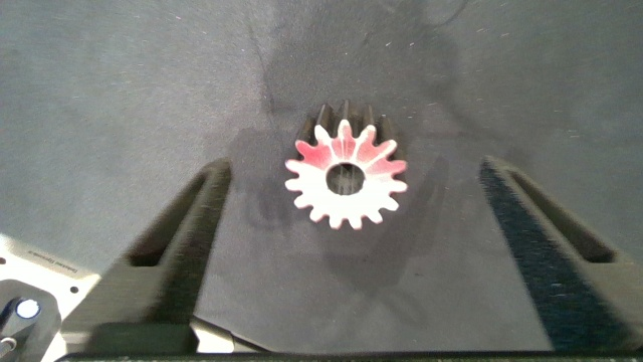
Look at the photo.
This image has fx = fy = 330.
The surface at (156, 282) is 98 mm above the table.
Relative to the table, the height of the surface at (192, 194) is 64 mm.
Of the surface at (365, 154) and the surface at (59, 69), the surface at (59, 69) is lower.
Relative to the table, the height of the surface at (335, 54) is 0 mm.
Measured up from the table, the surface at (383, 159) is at 30 mm.
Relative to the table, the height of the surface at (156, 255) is 87 mm.
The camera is 145 mm above the table.
